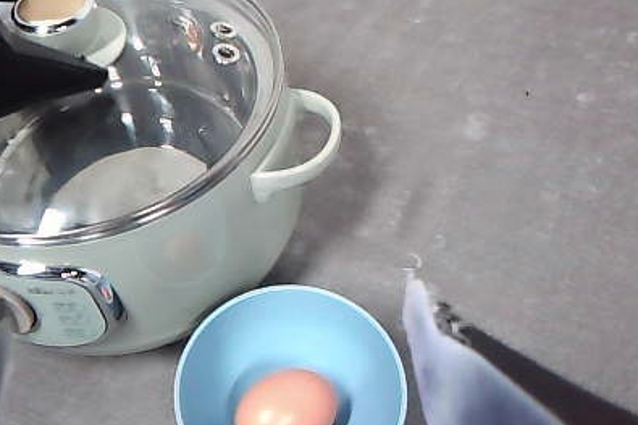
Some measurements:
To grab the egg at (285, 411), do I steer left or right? right
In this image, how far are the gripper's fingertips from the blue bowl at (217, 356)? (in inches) The gap is 11.5 inches.
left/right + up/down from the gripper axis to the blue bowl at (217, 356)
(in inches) Move 0.1 inches right and 6.9 inches down.
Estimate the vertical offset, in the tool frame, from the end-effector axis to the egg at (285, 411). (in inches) The gripper should go 7.2 inches down.
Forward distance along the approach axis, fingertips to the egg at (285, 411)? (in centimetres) 19.8 centimetres forward.
